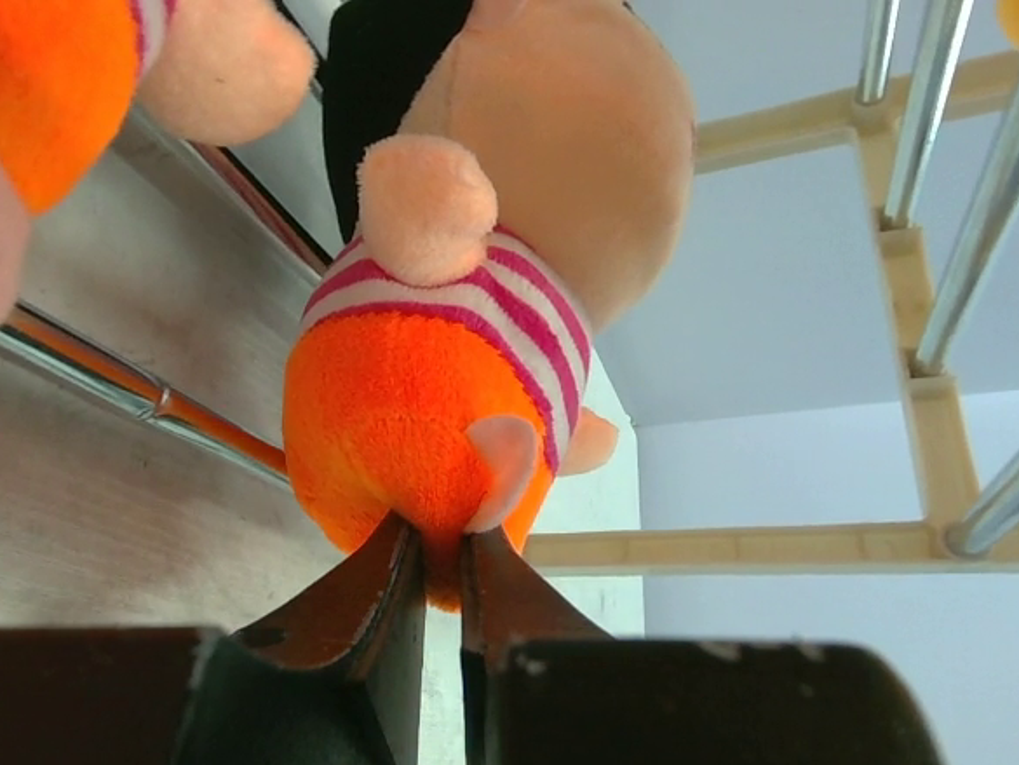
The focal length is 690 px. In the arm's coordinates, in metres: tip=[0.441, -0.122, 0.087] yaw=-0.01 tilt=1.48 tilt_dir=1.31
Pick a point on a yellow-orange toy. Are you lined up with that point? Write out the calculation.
Yellow-orange toy: pixel (525, 192)
Where the gripper would land if it went straight down: (194, 531)
Offset right in the picture ≈ -0.022 m (measured parallel to the ground, though from here the point appears right of the landing spot)
Offset up in the picture ≈ 0.061 m
Picture right, in the arm's axes = (cos(yaw), sin(yaw)) = (cos(-0.01), sin(-0.01)) = (1.000, -0.010)
Picture up, in the arm's axes = (-sin(yaw), cos(yaw)) = (0.010, 1.000)
Move = offset right * picture right + offset up * picture up = -0.022 * (1.000, -0.010) + 0.061 * (0.010, 1.000) = (-0.021, 0.061) m
Target = tip + move = (0.441, -0.122) + (-0.021, 0.061) = (0.420, -0.061) m
Distance to move = sqrt((-0.021)^2 + 0.061^2) = 0.065 m
Lined up (within 0.02 m)? 0.065 >= 0.02, so no
